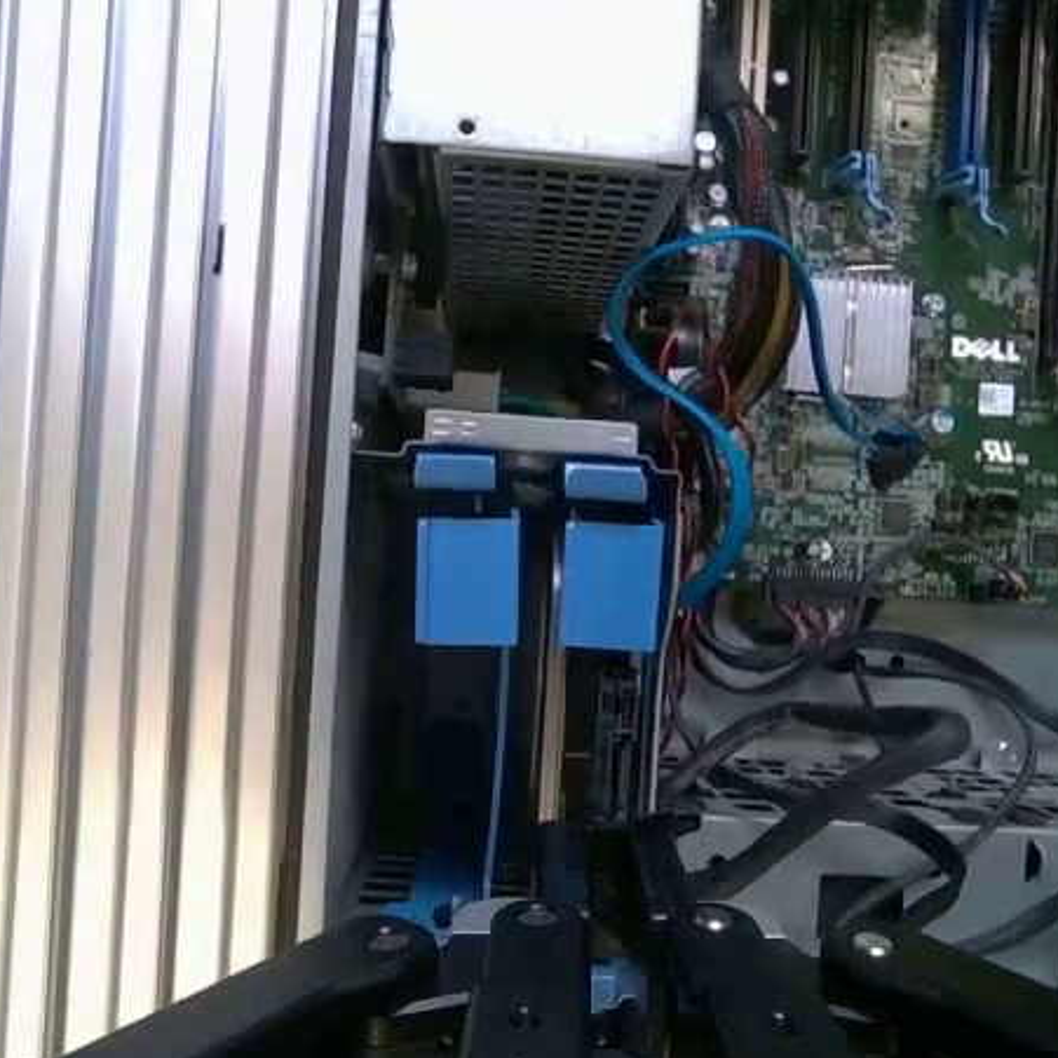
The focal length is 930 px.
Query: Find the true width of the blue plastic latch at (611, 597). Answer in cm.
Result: 2.0
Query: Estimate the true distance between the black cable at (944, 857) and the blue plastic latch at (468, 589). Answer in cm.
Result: 14.0
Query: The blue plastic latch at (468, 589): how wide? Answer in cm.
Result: 2.0
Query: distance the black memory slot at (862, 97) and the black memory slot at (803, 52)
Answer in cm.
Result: 2.6
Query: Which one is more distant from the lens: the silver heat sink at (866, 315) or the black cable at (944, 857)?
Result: silver heat sink
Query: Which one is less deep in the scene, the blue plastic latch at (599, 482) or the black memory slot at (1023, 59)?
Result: blue plastic latch
